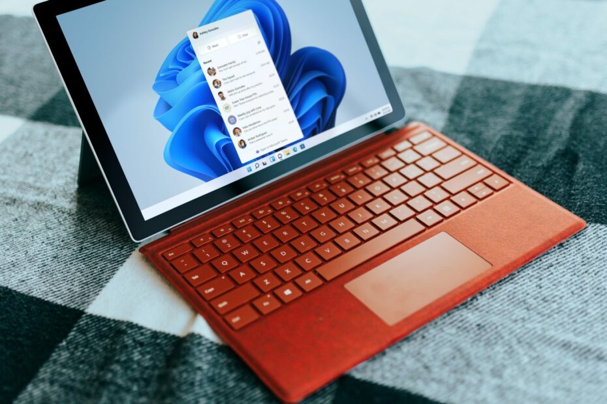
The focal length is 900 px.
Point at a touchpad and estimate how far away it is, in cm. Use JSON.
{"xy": [417, 277], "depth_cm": 67.6}
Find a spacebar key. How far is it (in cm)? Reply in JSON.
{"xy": [369, 249], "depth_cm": 70.2}
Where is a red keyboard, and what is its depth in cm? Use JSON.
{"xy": [329, 228], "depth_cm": 72.2}
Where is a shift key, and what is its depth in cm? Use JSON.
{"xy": [466, 179], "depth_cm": 77.0}
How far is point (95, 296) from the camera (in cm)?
68.1
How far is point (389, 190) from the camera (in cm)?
76.2
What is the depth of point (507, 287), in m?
0.679
